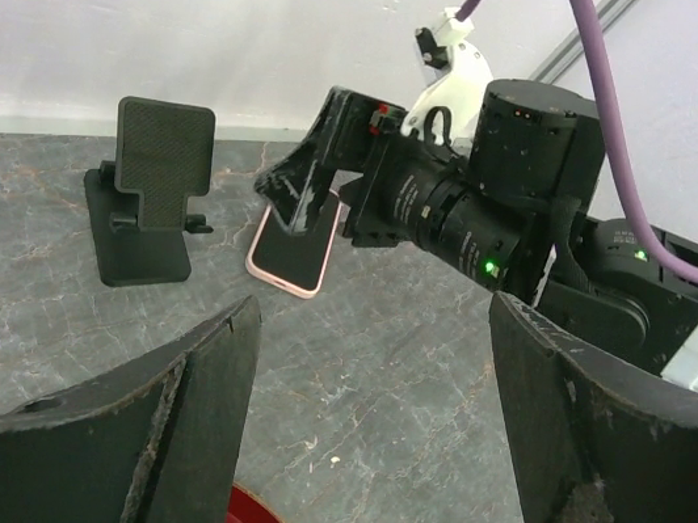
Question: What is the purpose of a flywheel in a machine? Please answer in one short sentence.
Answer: A flywheel stores rotational energy and helps to keep the machine's speed steady.

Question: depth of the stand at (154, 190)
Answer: roughly 385 mm

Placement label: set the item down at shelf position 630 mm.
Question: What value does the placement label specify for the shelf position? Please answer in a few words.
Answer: 630 mm

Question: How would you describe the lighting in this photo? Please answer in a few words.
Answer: Bright and fairly even.

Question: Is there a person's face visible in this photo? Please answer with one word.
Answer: No

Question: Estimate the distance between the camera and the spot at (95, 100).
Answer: roughly 496 mm

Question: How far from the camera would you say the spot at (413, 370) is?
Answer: roughly 526 mm

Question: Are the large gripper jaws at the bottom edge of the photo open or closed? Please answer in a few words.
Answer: They are open.

